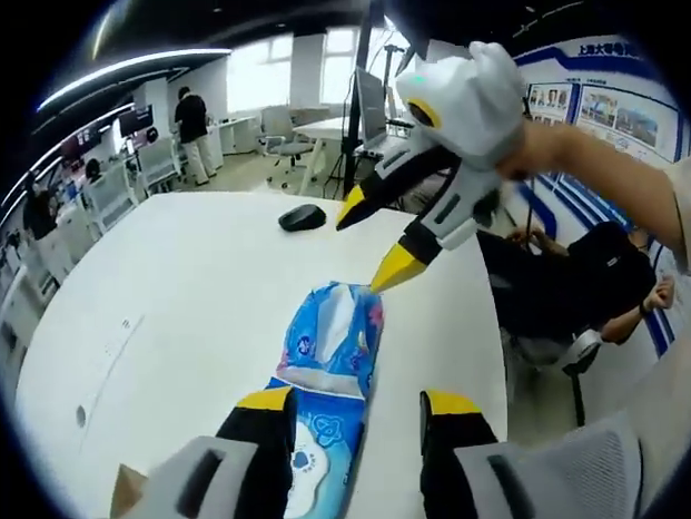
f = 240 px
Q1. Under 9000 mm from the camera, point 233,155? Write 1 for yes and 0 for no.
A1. 1

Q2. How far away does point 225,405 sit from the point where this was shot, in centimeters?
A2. 20 cm

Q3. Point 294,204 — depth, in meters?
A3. 0.57 m

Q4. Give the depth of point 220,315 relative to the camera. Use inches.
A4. 12 in

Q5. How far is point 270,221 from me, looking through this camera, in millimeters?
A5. 502 mm

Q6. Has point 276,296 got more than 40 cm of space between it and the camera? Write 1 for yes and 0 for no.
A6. 0

